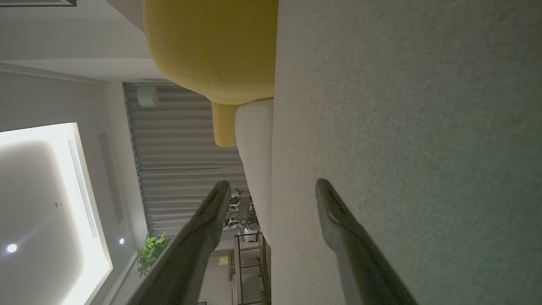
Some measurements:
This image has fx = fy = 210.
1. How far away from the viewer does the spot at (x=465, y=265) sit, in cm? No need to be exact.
9 cm
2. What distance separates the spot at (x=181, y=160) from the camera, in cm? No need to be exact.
381 cm
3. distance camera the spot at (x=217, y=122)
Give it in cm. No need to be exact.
293 cm
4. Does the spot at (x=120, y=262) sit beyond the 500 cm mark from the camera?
no
